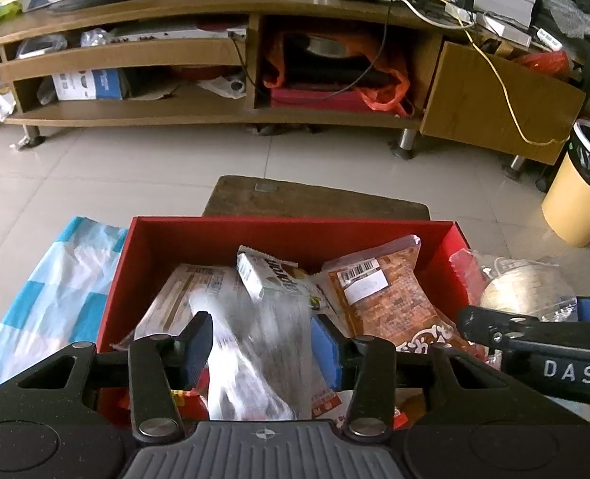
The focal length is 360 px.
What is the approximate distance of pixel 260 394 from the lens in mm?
163

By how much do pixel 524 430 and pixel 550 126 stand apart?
89.5 cm

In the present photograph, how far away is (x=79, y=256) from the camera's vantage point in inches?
11.79

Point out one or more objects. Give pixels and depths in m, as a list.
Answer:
- green-and-white wafer bar (266, 278): 0.241 m
- orange packet (390, 295): 0.253 m
- long wooden TV stand (218, 62): 0.624 m
- brown wooden stool (314, 200): 0.414 m
- red box (218, 235): 0.272 m

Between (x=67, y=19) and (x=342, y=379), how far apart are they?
0.876 m

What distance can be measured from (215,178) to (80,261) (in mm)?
508

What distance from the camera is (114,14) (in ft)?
1.810

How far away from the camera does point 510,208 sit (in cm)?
81.7

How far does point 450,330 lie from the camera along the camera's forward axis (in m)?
0.219

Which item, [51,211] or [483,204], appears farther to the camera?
[483,204]

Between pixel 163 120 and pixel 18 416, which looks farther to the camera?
pixel 163 120

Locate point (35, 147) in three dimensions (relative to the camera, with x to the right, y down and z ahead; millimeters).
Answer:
(-764, -277, 822)

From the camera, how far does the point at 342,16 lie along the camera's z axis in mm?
595

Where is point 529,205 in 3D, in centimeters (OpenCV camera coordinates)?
(66.3, -9.3, 83.7)

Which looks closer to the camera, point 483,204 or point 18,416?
point 18,416

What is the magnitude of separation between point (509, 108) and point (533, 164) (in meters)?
0.409

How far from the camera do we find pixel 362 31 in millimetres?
678

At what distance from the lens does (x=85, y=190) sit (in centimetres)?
72.3
